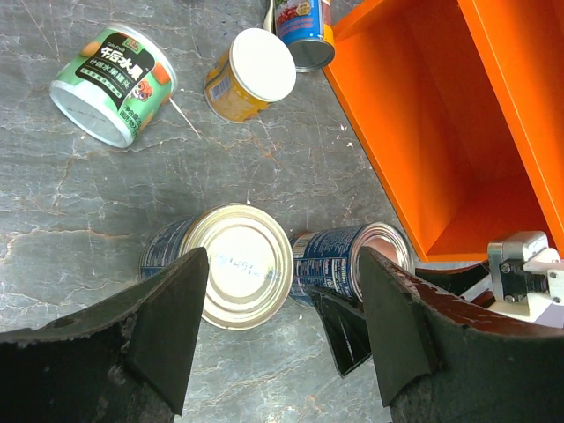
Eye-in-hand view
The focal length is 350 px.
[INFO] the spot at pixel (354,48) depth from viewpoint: 0.475m
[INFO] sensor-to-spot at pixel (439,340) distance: 0.069m
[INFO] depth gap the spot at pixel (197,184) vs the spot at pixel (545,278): 0.140m
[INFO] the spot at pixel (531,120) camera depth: 0.343m
